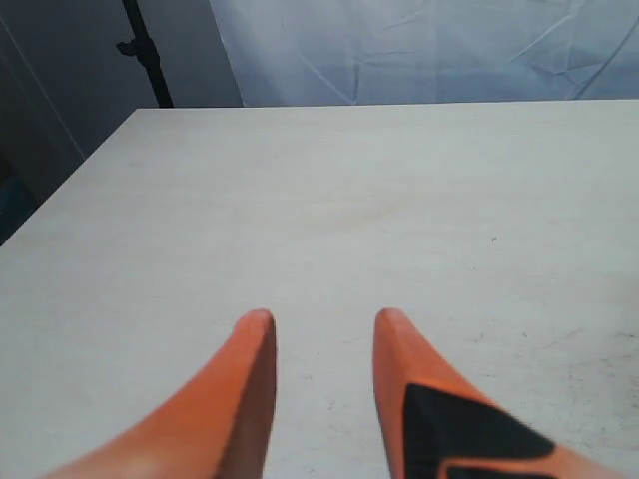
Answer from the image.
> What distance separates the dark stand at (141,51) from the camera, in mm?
About 726 mm.
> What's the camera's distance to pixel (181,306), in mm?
About 423 mm.
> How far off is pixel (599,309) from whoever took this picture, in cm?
About 36.3 cm.
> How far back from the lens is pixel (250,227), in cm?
About 49.0 cm.
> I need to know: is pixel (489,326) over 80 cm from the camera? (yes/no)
No.
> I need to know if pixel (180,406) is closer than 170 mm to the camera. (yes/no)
Yes.
